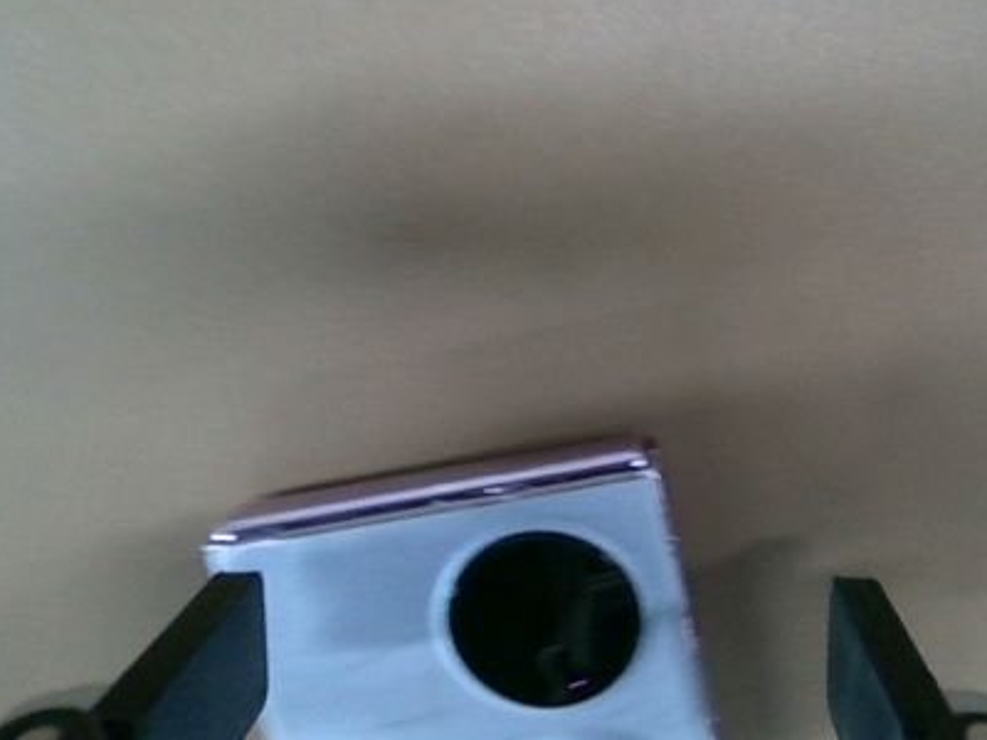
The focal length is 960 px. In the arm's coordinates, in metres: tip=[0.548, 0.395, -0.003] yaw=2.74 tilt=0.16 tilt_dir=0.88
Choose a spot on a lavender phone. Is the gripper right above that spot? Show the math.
Lavender phone: at (472, 647)
Going straight down, the gripper lands at: (549, 599)
Offset right in the image ≈ -0.011 m
Offset up in the image ≈ 0.000 m
Image right, in the arm's axes = (cos(yaw), sin(yaw)) = (cos(2.74), sin(2.74)) = (-0.920, 0.391)
Image up, in the arm's axes = (-sin(yaw), cos(yaw)) = (-0.391, -0.920)
Move = offset right × image right + offset up × image up = -0.011 × (-0.920, 0.391) + 0.000 × (-0.391, -0.920) = (0.010, -0.004) m
Target = tip + move = (0.548, 0.395) + (0.010, -0.004) = (0.558, 0.391) m
Distance to move = √(0.010² + (-0.004)²) = 0.011 m
Lined up (within 0.02 m)? 0.011 < 0.02, so yes
